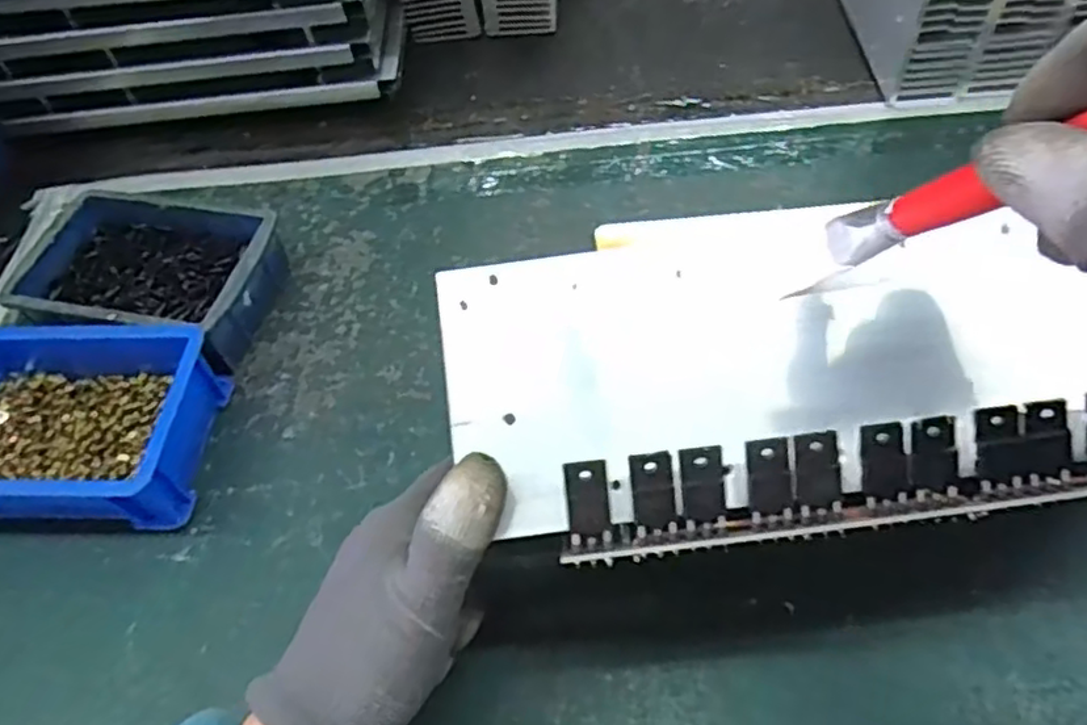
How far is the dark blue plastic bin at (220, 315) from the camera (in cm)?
47.7
